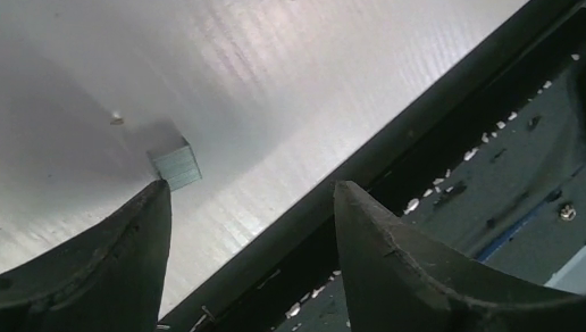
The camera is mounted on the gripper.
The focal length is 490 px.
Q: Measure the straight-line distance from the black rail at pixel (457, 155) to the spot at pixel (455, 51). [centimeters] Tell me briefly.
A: Roughly 4.7 centimetres.
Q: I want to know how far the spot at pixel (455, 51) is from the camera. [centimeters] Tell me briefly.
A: I'd estimate 19.2 centimetres.
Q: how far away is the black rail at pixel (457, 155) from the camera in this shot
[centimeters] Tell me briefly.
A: About 21.7 centimetres.
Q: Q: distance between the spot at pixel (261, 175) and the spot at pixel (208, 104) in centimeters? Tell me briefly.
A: The distance is about 3.5 centimetres.
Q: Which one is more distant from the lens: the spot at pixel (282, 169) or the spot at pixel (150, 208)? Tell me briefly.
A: It would be the spot at pixel (282, 169).
